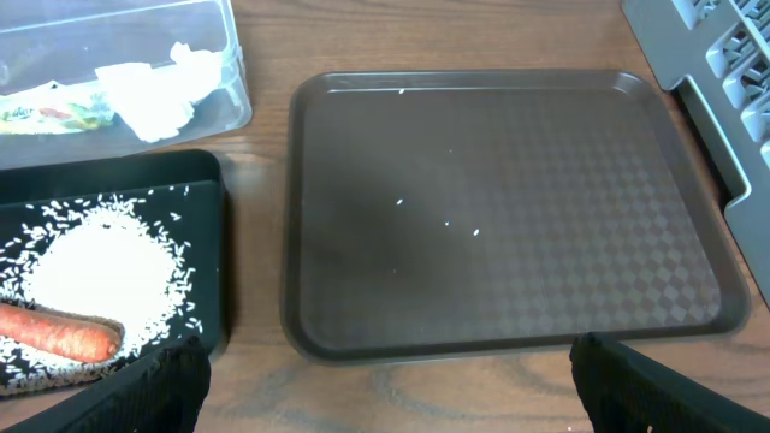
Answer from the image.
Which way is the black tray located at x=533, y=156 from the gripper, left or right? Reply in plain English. Right, judging by the image.
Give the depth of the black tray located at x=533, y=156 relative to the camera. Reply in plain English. 40.4 centimetres or so.
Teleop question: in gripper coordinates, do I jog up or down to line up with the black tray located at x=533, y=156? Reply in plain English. Move the gripper down.
